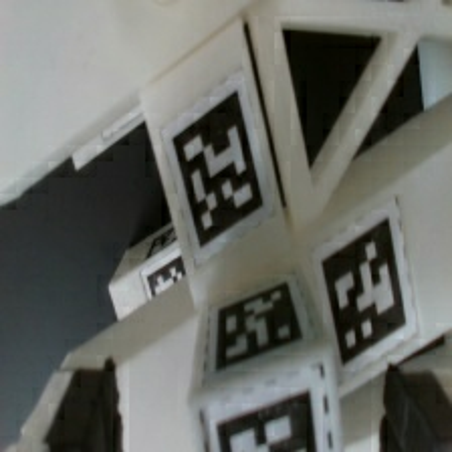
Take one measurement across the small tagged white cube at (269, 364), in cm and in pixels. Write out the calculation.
True size: about 3.0 cm
Edge pixels: (196, 364), (331, 364)
Apparent size = 331 - 196 = 135 px
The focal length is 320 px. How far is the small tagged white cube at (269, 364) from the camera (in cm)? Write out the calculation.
Distance from the camera = focal length * true size / apparent size = 320 * 3.0 / 135 = 7.1 cm
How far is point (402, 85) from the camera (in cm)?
18.1
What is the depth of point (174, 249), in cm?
16.8
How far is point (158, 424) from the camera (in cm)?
10.0
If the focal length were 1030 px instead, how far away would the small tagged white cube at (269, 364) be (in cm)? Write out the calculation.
Distance from the camera = focal length * true size / apparent size = 1030 * 3.0 / 135 = 22.9 cm
